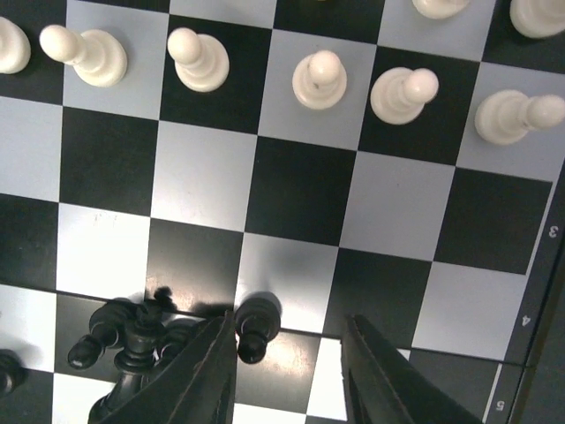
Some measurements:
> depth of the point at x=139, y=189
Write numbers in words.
Four inches
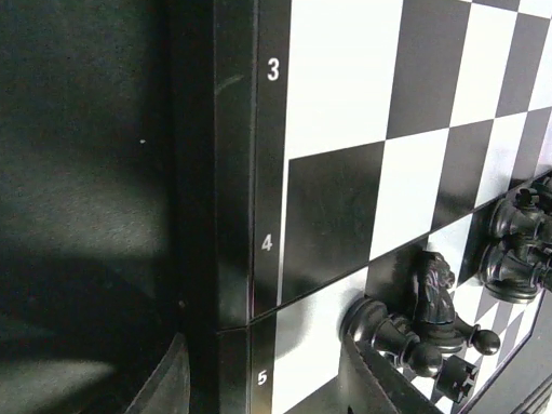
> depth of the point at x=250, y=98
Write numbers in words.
Three inches
